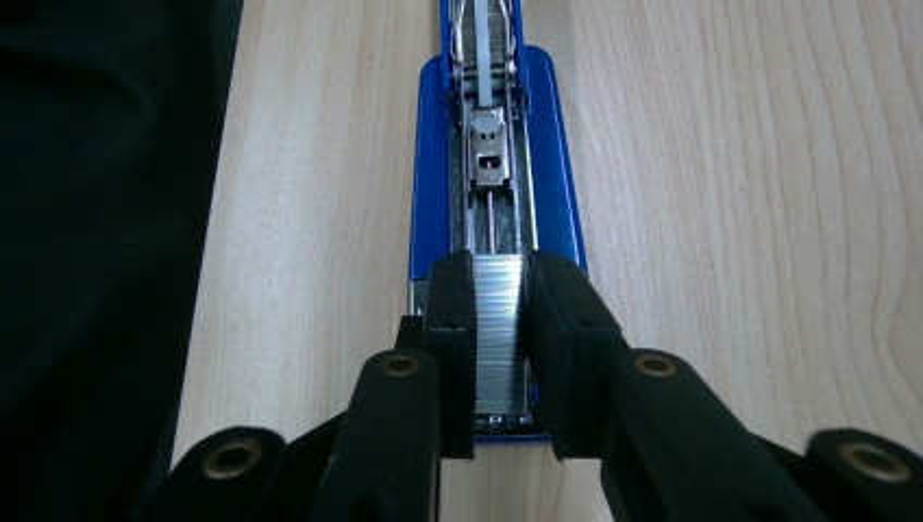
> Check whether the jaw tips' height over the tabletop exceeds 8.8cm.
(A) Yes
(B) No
B
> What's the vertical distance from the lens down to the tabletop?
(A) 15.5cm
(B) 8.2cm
A
